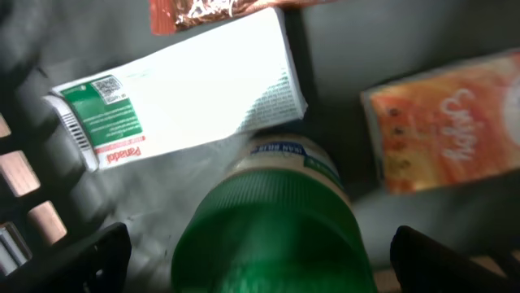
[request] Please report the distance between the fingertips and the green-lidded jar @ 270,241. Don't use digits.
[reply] Twenty-four millimetres
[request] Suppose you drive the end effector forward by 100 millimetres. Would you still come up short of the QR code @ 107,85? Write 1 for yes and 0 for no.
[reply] 0
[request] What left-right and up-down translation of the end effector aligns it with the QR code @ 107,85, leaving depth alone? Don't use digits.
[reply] Seventy-seven millimetres left, forty-two millimetres up
